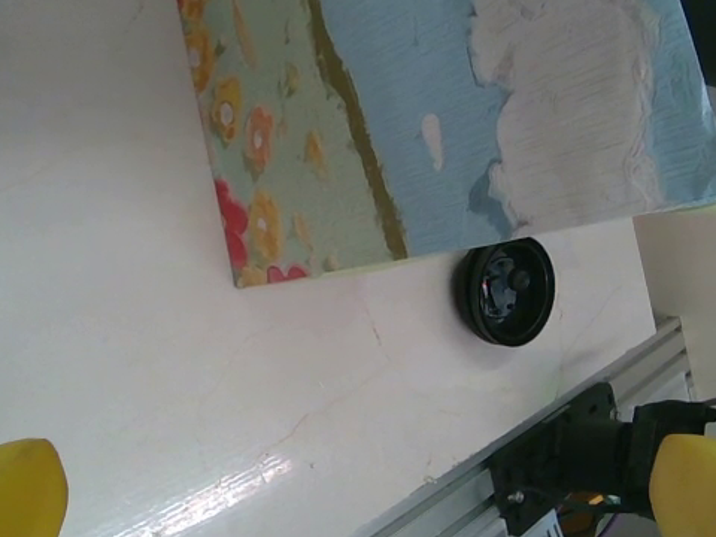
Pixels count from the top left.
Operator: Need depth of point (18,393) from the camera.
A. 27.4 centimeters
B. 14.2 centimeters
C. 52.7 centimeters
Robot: A.
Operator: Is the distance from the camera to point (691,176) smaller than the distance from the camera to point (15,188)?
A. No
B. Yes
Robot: B.
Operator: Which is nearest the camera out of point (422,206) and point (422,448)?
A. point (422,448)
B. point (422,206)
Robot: B.
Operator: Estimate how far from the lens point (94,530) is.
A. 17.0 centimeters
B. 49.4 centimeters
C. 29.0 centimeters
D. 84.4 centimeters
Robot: C.
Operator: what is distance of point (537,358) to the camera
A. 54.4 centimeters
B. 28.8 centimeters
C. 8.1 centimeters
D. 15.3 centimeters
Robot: A.
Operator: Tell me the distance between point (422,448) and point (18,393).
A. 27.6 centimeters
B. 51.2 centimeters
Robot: A.
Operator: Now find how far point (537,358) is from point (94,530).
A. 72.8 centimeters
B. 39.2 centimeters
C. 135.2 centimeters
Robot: B.
